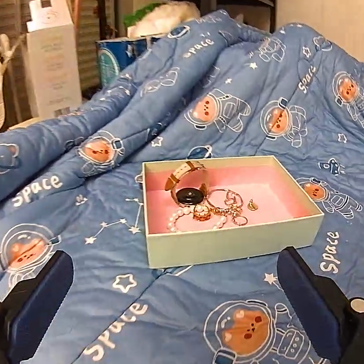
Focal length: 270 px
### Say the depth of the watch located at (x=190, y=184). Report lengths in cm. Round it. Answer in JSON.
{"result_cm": 39}

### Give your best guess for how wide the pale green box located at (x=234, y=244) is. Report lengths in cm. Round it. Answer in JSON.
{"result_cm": 21}

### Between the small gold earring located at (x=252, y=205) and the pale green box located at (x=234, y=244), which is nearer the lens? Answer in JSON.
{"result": "pale green box"}

